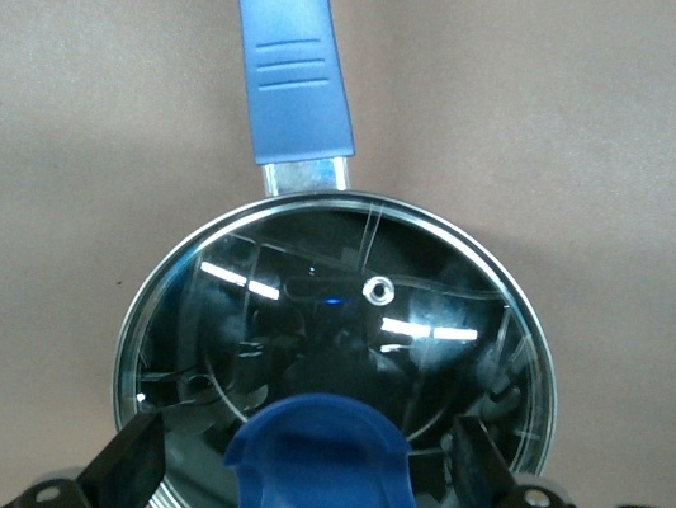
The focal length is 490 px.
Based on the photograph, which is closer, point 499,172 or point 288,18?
point 288,18

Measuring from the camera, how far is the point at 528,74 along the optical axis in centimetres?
24.7

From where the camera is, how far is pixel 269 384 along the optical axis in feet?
0.615

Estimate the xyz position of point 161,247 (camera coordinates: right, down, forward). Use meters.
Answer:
(-0.097, -0.004, 0.271)

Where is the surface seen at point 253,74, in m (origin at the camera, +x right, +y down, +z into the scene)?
(-0.029, -0.061, 0.168)

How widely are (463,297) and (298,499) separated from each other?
0.086m

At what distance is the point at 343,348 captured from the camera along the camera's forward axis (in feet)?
0.581

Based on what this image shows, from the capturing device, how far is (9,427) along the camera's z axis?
0.294 m

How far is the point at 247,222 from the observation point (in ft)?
0.584

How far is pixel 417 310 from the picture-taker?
174 mm

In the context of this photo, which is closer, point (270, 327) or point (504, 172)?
point (270, 327)

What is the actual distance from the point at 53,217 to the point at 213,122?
104 millimetres

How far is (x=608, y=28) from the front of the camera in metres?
0.241

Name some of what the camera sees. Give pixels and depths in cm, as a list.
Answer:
- blue knob (320, 476): 14.8 cm

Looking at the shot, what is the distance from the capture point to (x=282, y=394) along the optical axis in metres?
0.185

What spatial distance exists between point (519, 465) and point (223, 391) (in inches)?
4.69

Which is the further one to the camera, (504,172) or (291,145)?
(504,172)

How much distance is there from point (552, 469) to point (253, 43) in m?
0.277
